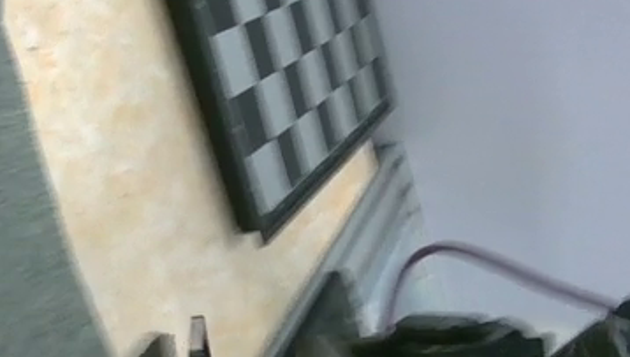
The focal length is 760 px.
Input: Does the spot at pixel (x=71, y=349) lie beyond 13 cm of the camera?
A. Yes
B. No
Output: A. Yes
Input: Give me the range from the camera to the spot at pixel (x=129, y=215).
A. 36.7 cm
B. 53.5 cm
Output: A. 36.7 cm
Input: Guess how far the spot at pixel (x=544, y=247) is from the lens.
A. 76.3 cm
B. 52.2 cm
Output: A. 76.3 cm
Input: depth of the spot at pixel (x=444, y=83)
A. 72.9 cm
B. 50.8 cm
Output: A. 72.9 cm
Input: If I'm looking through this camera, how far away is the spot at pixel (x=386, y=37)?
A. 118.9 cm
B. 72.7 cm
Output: B. 72.7 cm
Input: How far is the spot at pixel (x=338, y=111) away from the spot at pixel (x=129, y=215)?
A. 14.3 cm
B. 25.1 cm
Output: B. 25.1 cm
